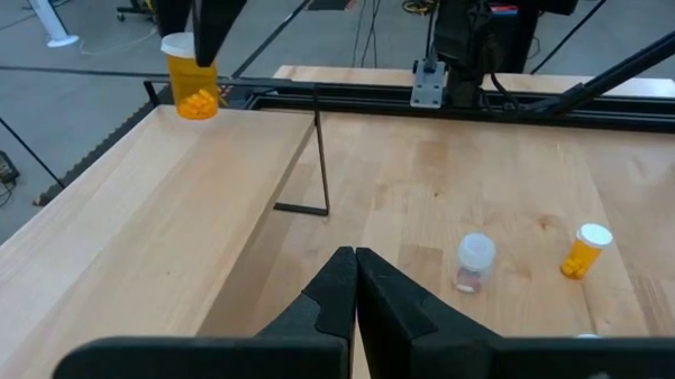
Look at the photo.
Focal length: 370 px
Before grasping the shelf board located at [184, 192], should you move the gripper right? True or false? False.
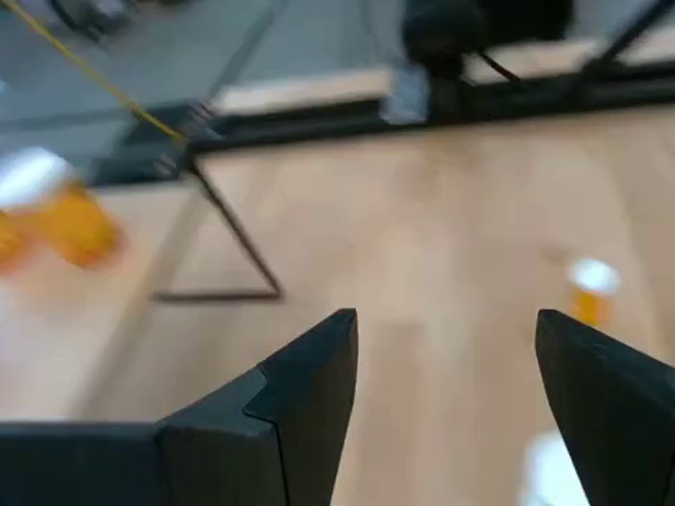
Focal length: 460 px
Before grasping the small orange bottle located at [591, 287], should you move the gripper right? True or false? True.
